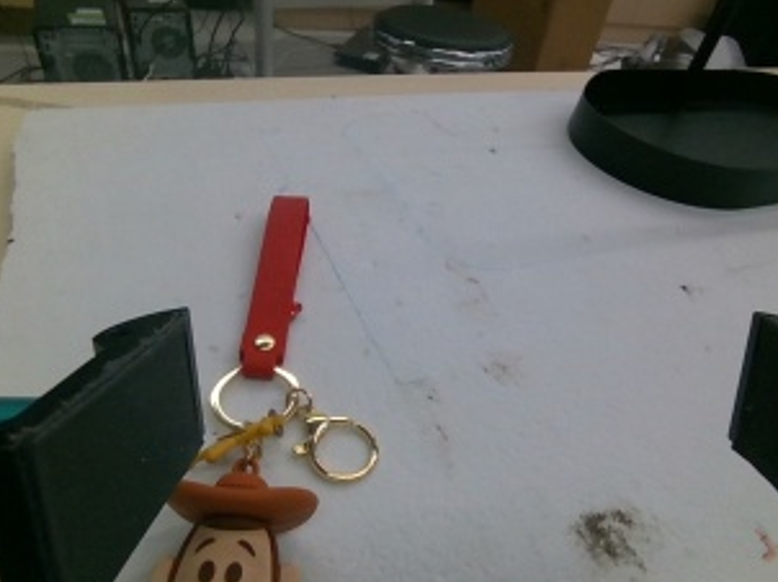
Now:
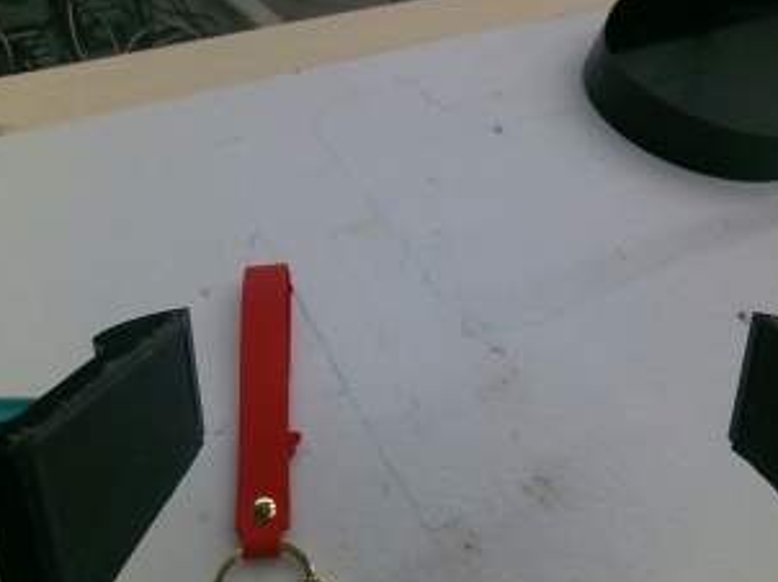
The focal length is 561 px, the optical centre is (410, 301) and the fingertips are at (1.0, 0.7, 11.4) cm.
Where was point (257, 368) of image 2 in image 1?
[273, 257]
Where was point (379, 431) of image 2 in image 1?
[367, 316]
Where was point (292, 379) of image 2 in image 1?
[300, 276]
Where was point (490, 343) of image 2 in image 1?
[467, 276]
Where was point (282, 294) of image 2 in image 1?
[301, 215]
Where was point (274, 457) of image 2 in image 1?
[278, 314]
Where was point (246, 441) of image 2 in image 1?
[256, 300]
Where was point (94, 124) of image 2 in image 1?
[166, 108]
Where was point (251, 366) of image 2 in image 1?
[269, 255]
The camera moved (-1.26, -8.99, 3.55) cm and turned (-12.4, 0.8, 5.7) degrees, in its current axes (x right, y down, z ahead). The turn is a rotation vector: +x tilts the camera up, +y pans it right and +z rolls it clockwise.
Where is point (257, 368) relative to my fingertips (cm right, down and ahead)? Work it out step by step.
Match in image 1: (273, 257)
Lens distortion: small
Without the rotation = (273, 257) rotated by (12.4, -0.8, -5.7) degrees = (249, 146)
Parallax in y = 146 - 368 = -222 px
Pixels from centre = 146 - 301 = -155 px
Depth = (focal length · move down - pixels from centre · move ahead) / parallax = (561 · (-8.99) - (-155) · 3.55) / (-222) = (-5043.39 - (-550.25)) / (-222) = -4493.14 / (-222) = 20.2 cm
Right of the camera = (x - centre x) · depth / focal length = (257 - 410) · 20.2 / 561 = -5.5 cm
Down from the camera = (y - centre y) · depth / focal length = (368 - 301) · 20.2 / 561 = 2.4 cm
Offset = (right, down, depth) - fingertips = (-5.5, 2.4, 20.2) - (1.0, 0.7, 11.4) = (-6.5, 1.7, 8.8) cm
Would the fingertips close on that exact spot? no
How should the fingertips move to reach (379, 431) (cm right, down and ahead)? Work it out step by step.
Match in image 1: (367, 316)
Lens distortion: small
Without the rotation = (367, 316) rotated by (12.4, -0.8, -5.7) degrees = (354, 198)
Parallax in y = 198 - 431 = -233 px
Pixels from centre = 198 - 301 = -103 px
Depth = (focal length · move down - pixels from centre · move ahead) / parallax = (561 · (-8.99) - (-103) · 3.55) / (-233) = (-5043.39 - (-365.65)) / (-233) = -4677.74 / (-233) = 20.1 cm
Right of the camera = (x - centre x) · depth / focal length = (379 - 410) · 20.1 / 561 = -1.1 cm
Down from the camera = (y - centre y) · depth / focal length = (431 - 301) · 20.1 / 561 = 4.7 cm
Offset = (right, down, depth) - fingertips = (-1.1, 4.7, 20.1) - (1.0, 0.7, 11.4) = (-2.1, 4.0, 8.7) cm
Would the fingertips close on that exact spot? no
